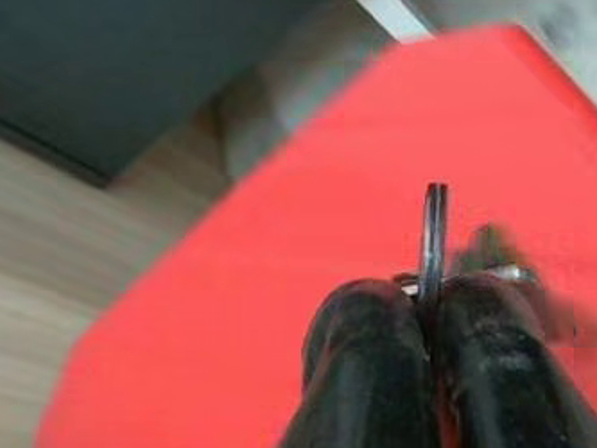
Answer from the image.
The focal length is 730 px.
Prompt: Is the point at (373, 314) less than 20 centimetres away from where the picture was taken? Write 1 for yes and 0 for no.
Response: 1

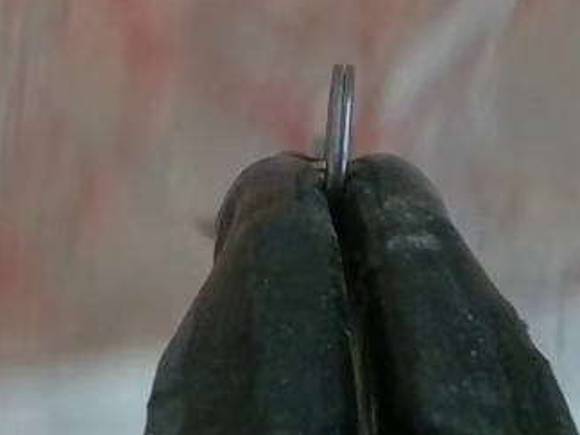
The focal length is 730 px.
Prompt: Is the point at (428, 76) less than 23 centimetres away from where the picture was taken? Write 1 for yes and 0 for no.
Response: 0

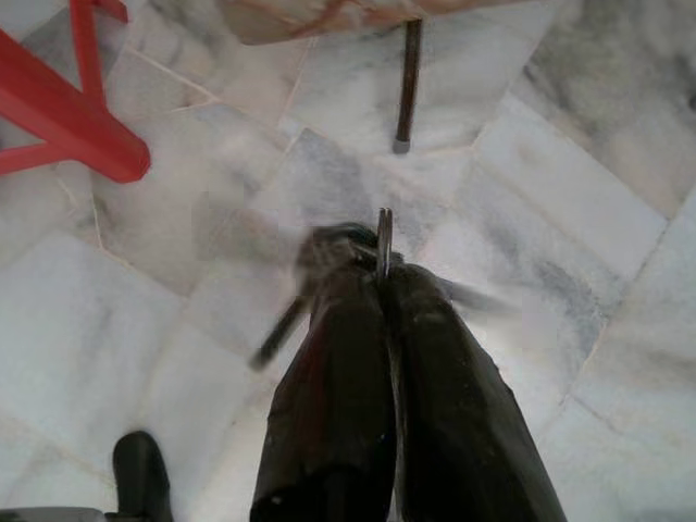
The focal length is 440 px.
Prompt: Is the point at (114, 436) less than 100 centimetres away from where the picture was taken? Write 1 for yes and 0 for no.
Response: 1

